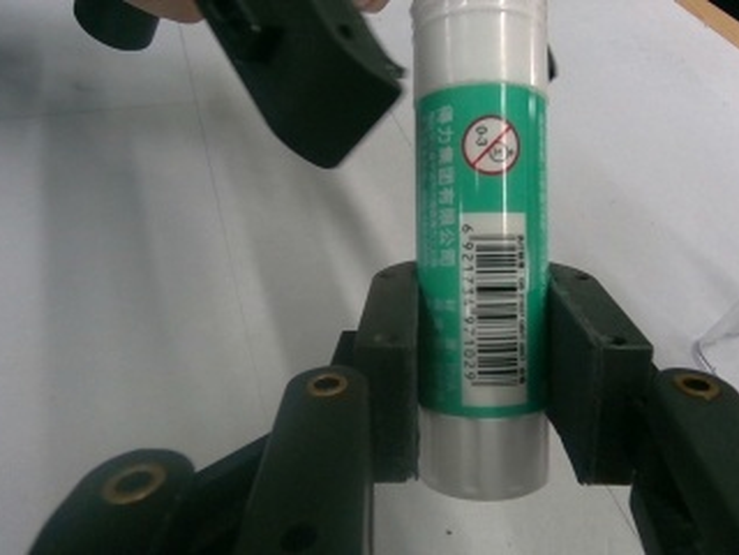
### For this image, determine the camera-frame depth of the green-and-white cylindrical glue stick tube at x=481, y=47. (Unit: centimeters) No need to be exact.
9 centimeters

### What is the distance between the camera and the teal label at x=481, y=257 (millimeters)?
89 millimeters

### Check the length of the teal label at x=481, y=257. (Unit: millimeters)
57 millimeters

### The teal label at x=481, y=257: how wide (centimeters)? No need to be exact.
2 centimeters

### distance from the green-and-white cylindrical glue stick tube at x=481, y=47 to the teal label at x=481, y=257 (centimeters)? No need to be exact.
4 centimeters

